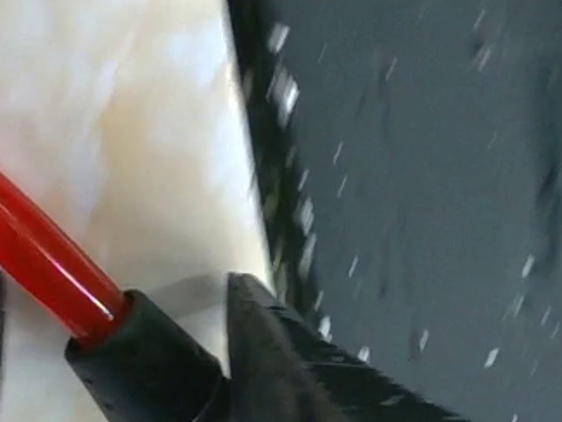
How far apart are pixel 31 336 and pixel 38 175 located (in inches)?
1.37

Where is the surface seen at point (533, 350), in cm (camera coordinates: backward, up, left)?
(-17.3, -2.9, -5.1)

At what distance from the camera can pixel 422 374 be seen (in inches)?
6.69

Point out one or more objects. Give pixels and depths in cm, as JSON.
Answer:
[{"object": "black mounting rail", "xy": [478, 128], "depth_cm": 15.4}]

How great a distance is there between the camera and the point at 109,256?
5.86 inches

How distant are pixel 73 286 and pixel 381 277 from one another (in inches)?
2.49

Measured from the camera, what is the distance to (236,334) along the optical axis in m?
0.132

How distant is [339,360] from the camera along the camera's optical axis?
0.104 m

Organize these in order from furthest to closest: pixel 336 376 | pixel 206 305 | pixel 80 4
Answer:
pixel 206 305
pixel 80 4
pixel 336 376

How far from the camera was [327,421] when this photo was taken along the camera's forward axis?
8.2cm

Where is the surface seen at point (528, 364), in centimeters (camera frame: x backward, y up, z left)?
(-17.3, -3.2, -5.1)

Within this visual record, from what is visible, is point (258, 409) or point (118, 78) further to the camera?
point (118, 78)

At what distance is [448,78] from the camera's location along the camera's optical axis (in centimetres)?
15.0

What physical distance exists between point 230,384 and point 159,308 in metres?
0.020

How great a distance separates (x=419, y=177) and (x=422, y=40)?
1.04 inches

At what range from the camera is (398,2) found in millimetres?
144

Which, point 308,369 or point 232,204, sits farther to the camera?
point 232,204

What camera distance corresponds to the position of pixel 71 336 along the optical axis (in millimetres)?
149
